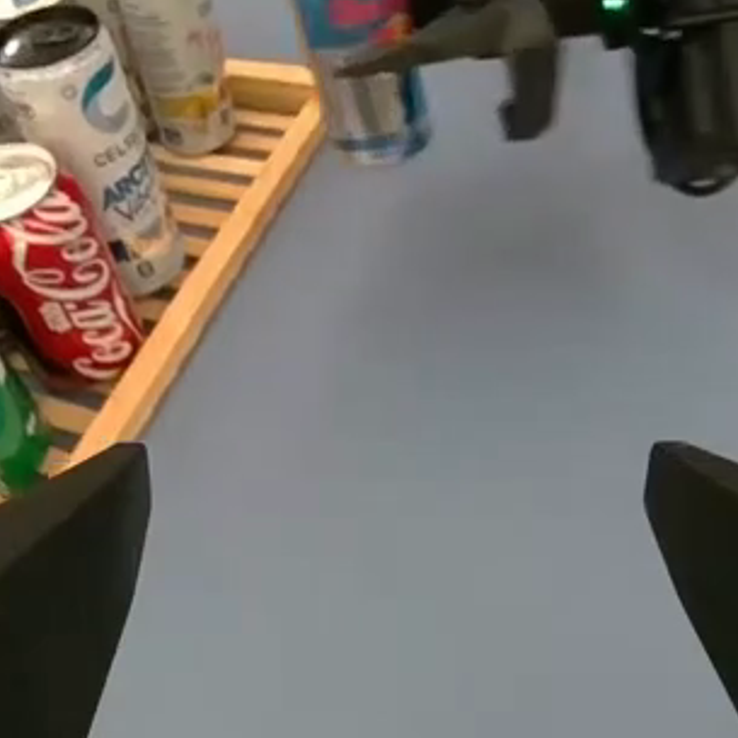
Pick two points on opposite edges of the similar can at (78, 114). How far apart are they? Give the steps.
Actual span ≈ 15.0 cm
Edges: (34, 14), (155, 288)
Apparent span = √((155 - 34)² + (288 - 14)²) = 300 px
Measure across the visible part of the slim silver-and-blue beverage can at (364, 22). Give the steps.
Actual span ≈ 4.6 cm
Edges: (305, 38), (406, 12)
Apparent span = √((406 - 305)² + (38 - 12)²) = 104 px
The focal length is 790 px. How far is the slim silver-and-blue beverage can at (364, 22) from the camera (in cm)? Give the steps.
Distance from the camera = focal length · actual span / apparent span = 790 · 4.6 / 104 = 34.9 cm
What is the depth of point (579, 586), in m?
0.325
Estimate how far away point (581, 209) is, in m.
0.473
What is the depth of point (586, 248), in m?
0.451
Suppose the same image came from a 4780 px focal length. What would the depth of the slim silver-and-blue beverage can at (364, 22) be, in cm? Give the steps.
Distance from the camera = focal length · actual span / apparent span = 4780 · 4.6 / 104 = 211.4 cm
